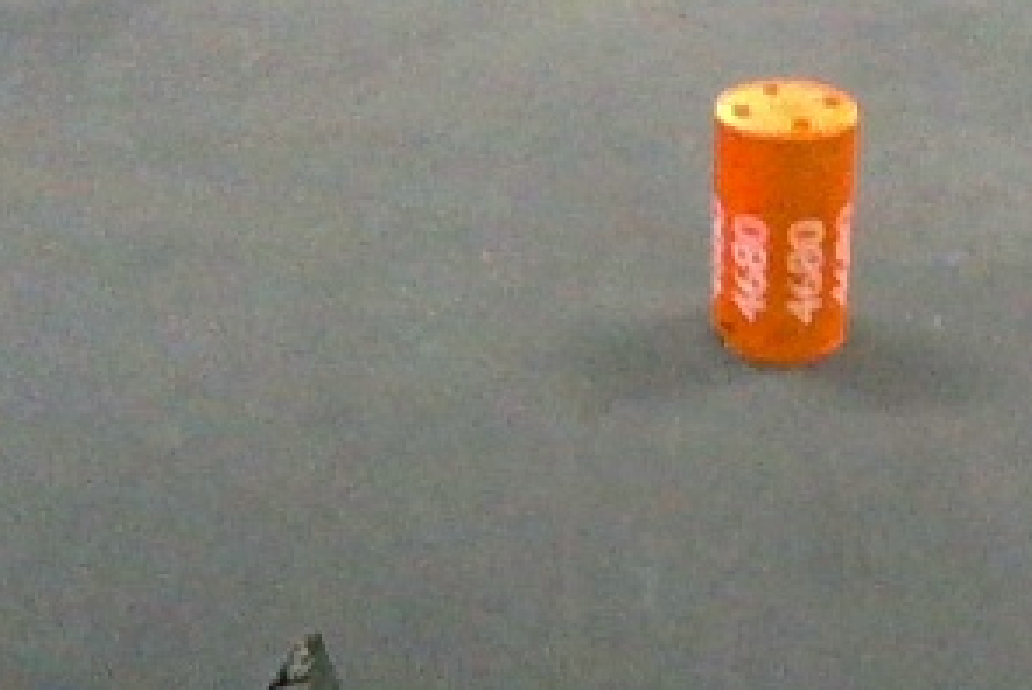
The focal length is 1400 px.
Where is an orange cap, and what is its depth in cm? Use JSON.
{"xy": [785, 222], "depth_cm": 43.7}
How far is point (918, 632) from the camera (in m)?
0.354
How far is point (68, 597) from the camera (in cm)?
36.0
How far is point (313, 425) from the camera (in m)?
0.427
